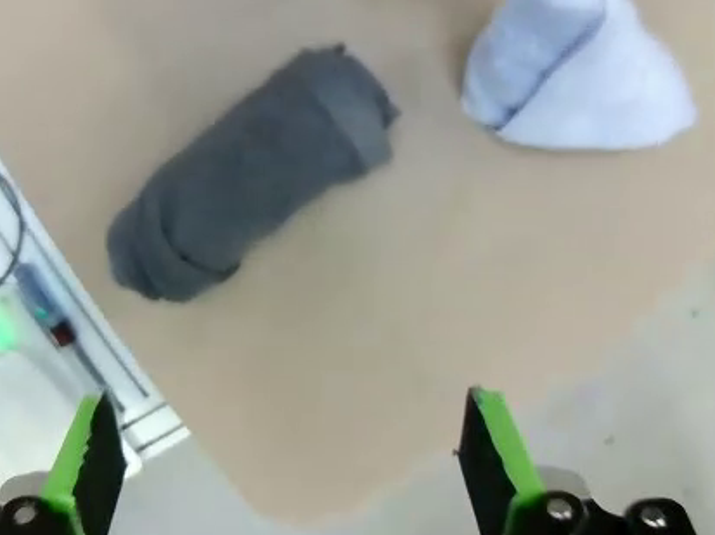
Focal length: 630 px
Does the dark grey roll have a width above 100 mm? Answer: no
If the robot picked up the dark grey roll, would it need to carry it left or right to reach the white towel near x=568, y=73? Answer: right
